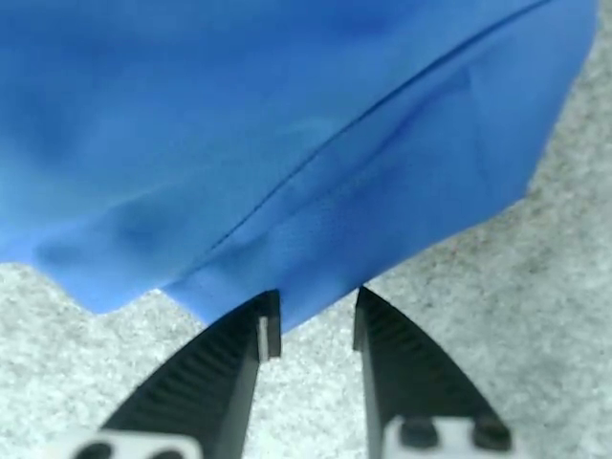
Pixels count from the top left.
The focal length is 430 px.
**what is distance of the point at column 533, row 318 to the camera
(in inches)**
approx. 6.1 inches

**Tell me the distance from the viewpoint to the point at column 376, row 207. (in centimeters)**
approx. 12.3 centimeters

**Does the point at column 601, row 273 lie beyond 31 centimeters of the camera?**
no

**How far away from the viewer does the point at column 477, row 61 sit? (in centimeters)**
approx. 10.7 centimeters

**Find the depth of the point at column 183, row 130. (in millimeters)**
approx. 107 millimeters

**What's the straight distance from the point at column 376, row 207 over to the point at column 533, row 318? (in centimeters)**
approx. 7.9 centimeters

